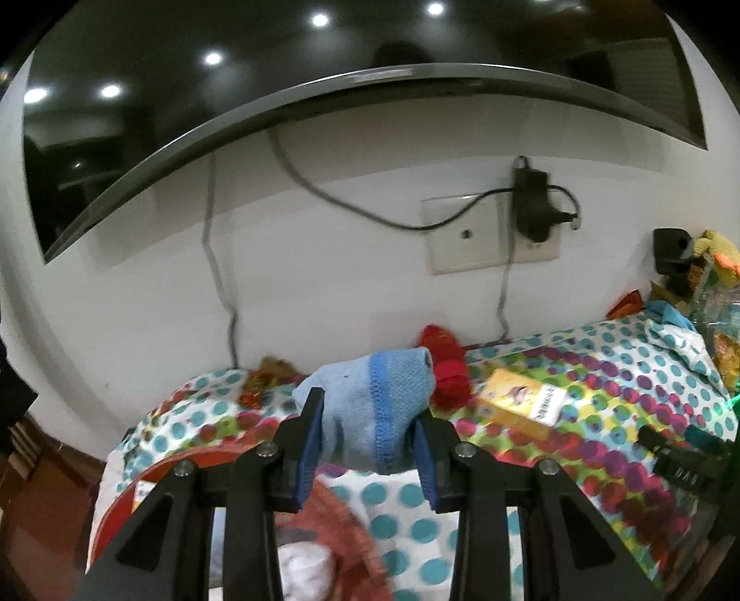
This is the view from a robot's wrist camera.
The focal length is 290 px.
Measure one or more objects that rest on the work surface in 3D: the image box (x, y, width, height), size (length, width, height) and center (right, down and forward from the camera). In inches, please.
1. yellow box: [477, 368, 90, 71], [3.4, 2.1, 1.2], [6.1, 4.2, 9.8] in
2. red cloth bundle: [418, 324, 53, 87], [3.5, 1.7, 1.9], [3.3, 2.9, 12.3] in

